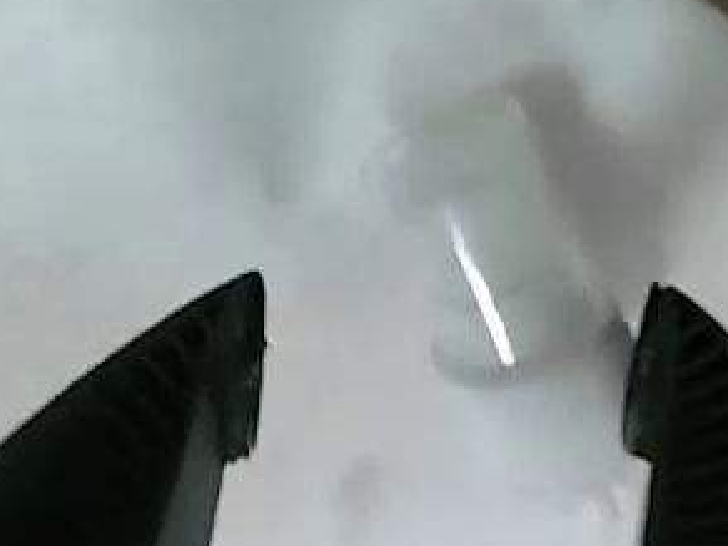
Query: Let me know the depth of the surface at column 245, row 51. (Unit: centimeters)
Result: ~15 cm
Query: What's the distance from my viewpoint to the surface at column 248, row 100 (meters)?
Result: ~0.15 m
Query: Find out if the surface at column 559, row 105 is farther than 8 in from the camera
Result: No
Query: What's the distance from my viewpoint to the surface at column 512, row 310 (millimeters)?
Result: ~158 mm
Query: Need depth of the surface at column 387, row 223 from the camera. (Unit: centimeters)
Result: ~16 cm
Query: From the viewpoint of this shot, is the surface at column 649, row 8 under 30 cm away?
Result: Yes
